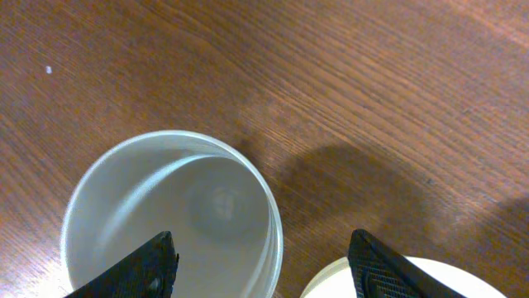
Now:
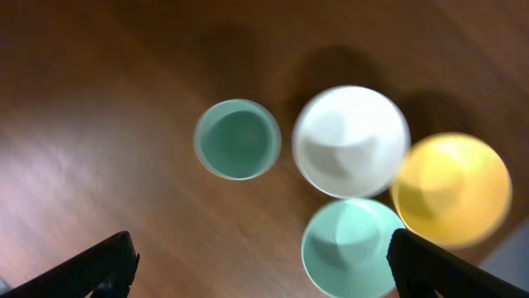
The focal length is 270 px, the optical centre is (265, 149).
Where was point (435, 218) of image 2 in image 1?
out of view
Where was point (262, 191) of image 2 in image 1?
out of view
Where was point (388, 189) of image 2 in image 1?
out of view
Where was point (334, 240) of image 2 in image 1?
out of view
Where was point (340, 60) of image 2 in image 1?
[325, 175]
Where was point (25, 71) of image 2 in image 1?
out of view
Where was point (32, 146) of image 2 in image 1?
out of view
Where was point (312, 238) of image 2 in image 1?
out of view
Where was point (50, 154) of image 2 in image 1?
out of view
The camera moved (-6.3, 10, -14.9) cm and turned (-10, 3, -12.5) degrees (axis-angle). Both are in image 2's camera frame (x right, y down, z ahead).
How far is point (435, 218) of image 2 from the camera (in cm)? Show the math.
Match in image 1: out of view, so can't triangulate
Depth by eye ≈ 33.0 cm
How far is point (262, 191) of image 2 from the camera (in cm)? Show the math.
Match in image 1: out of view, so can't triangulate
Depth by eye ≈ 34.1 cm
